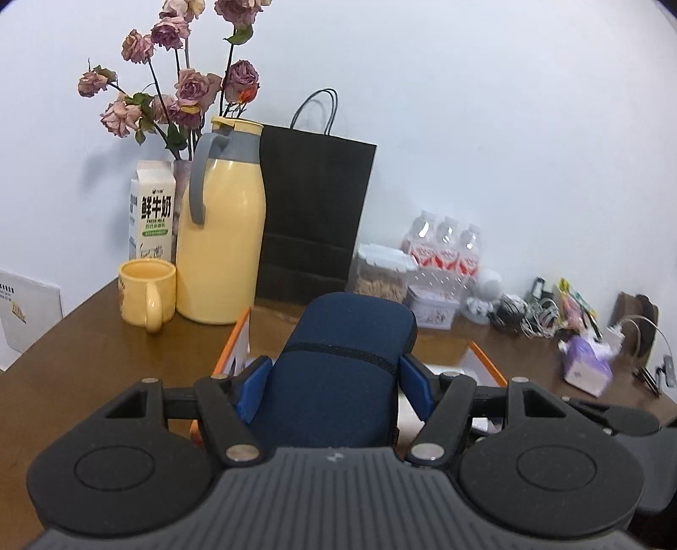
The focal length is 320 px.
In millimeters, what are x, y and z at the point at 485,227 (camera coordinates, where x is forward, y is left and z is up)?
(715, -368, 137)

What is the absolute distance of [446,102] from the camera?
1.988 ft

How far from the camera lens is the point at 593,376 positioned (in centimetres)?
45.5

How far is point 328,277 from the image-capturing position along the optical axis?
60.4 centimetres

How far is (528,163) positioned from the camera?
663 mm

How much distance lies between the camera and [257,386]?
0.403 ft

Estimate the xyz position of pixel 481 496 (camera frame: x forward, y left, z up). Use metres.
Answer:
(0.043, -0.026, -0.039)

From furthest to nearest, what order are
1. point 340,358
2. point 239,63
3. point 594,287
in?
point 594,287, point 239,63, point 340,358

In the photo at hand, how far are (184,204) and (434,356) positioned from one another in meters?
0.427

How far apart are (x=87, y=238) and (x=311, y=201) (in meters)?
0.614

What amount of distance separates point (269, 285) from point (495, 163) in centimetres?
59.6

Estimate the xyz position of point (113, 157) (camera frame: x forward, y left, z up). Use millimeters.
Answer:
(580, 539, 302)

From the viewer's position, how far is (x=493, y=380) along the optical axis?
35.7 cm

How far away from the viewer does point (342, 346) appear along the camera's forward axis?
0.149 metres

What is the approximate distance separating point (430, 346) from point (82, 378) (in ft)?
1.506

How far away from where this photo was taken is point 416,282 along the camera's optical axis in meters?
0.686

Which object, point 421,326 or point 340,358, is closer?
point 340,358

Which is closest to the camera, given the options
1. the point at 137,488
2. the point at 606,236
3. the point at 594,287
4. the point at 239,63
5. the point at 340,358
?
the point at 137,488

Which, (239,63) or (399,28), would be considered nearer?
(239,63)

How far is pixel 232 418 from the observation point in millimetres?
73

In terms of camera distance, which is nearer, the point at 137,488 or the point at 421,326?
the point at 137,488

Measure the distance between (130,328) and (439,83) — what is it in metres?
0.776

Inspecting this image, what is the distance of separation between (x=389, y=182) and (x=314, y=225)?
0.704 ft
